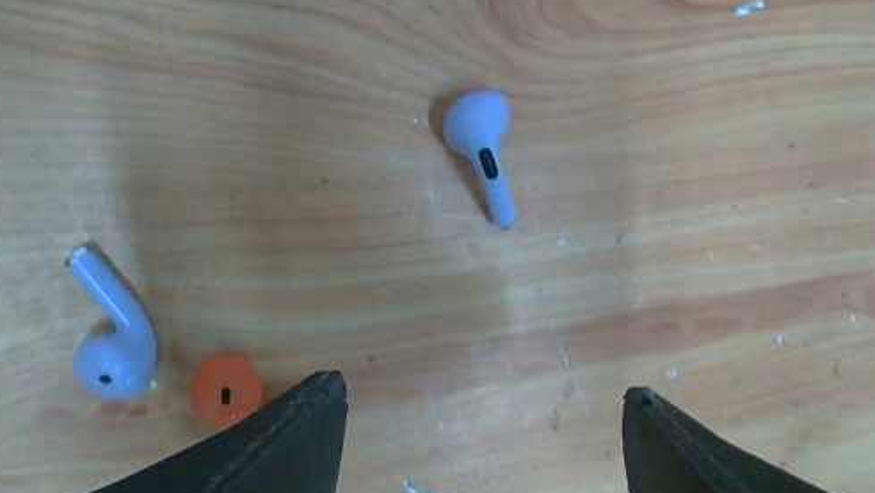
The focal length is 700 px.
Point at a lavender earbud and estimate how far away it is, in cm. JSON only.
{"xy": [112, 365], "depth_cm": 14.5}
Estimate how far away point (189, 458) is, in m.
0.10
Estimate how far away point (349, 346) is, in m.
0.17
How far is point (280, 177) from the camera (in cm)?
15.6
